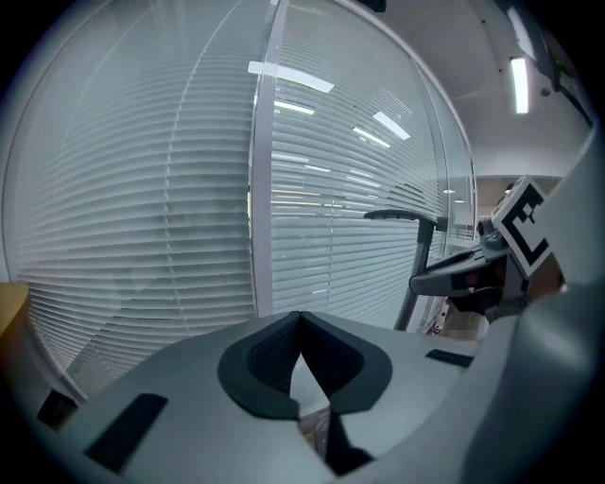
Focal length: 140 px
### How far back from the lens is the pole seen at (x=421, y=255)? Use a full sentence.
In this image, the depth of the pole seen at (x=421, y=255) is roughly 16 centimetres.

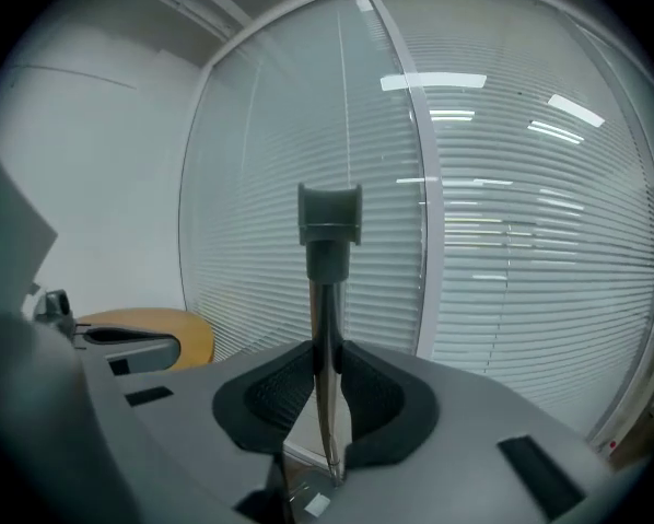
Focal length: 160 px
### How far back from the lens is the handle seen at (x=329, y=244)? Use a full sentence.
In this image, the depth of the handle seen at (x=329, y=244) is roughly 8 centimetres.

